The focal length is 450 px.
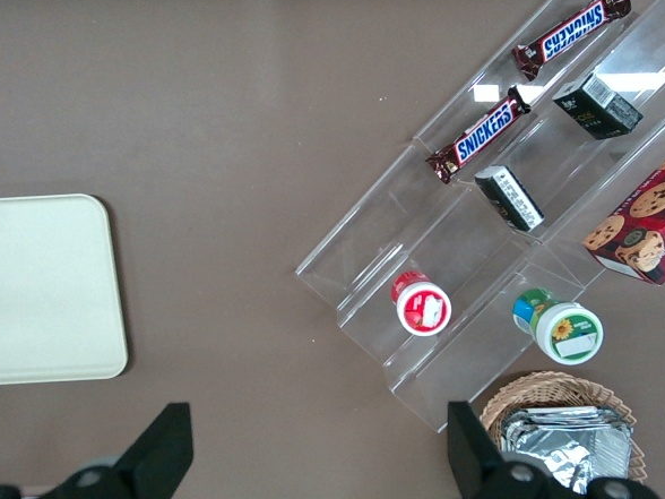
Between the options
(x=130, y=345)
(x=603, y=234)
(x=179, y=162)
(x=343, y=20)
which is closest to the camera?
(x=603, y=234)

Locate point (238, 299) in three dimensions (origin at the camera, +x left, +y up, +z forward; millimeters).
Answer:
(130, -69, 626)

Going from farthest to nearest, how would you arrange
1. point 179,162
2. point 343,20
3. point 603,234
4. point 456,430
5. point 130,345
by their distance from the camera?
point 130,345 → point 179,162 → point 343,20 → point 603,234 → point 456,430

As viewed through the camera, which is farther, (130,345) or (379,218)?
(130,345)

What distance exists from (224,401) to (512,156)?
518 mm

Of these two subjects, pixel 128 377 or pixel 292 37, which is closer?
pixel 292 37

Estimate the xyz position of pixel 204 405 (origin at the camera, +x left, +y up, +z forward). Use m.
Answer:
(0.184, -0.224, 0.654)

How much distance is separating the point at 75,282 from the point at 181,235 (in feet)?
0.532

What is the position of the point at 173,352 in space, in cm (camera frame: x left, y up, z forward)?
(22.4, -14.6, 64.5)

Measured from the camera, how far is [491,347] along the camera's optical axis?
53.1cm

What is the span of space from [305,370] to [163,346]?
0.203m

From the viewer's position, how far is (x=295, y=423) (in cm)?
65.0

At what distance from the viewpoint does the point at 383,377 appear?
63.2 cm

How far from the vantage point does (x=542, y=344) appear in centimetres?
38.4

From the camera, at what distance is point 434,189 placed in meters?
0.583

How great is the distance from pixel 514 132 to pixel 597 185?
0.132m

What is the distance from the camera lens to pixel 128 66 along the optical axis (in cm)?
58.6

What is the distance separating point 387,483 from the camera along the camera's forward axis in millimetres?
656

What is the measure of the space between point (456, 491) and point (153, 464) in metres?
0.664

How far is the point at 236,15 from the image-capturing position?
1.867 ft

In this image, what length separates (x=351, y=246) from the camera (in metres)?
0.604

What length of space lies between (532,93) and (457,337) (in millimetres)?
313

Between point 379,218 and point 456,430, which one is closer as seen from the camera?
point 456,430
